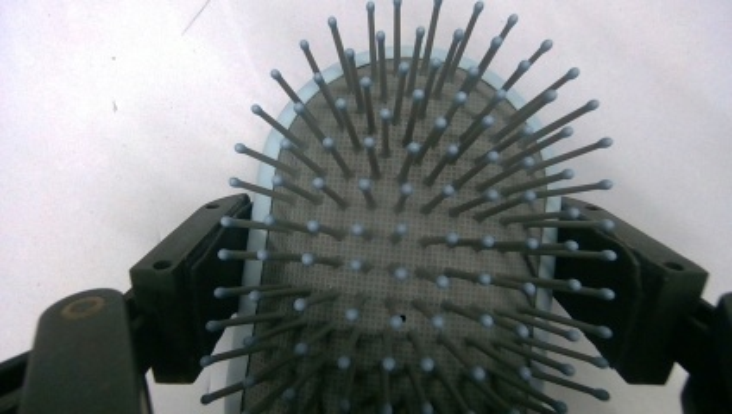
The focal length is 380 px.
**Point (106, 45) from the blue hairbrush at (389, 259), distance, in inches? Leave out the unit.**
4.1

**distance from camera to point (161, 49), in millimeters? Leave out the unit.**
108

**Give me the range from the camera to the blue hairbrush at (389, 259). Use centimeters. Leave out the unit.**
7.5

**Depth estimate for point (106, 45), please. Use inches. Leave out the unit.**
4.2

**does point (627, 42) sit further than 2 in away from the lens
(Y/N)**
Y

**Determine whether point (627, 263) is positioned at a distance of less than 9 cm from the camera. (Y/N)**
Y

